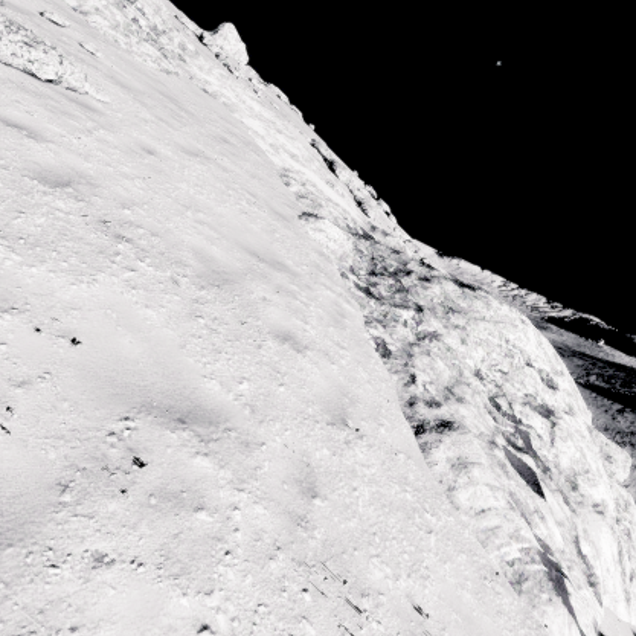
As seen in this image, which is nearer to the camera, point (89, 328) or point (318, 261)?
point (89, 328)

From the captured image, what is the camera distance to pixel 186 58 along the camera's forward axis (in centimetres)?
1629

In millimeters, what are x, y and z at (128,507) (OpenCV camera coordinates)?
(-1206, 1186, 3304)

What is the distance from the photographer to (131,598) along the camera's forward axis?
2937mm

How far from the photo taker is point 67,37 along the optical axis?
9.67 m

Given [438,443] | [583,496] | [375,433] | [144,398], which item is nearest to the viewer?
[144,398]

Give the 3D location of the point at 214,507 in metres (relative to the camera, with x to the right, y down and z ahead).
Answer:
(-0.75, 1.35, 3.75)

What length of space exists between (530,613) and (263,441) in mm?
4025

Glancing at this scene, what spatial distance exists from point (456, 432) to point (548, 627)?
246cm

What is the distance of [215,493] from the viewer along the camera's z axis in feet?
12.6

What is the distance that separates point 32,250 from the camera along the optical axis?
4441 millimetres

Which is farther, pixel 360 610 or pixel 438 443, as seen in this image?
pixel 438 443

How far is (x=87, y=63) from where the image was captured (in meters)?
9.28

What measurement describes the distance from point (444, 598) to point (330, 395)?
91.9 inches

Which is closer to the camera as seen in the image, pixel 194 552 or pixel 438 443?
pixel 194 552

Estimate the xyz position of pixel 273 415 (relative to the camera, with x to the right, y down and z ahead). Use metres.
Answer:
(-0.44, 0.94, 5.02)

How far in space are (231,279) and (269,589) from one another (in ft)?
12.7

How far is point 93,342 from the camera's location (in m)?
4.12

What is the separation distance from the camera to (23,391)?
3399 millimetres

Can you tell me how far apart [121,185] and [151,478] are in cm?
444

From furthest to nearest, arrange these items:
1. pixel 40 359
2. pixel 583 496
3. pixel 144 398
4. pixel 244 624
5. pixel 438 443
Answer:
pixel 583 496
pixel 438 443
pixel 144 398
pixel 40 359
pixel 244 624

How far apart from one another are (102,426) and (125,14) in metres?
15.1

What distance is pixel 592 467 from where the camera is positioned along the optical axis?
1022 centimetres
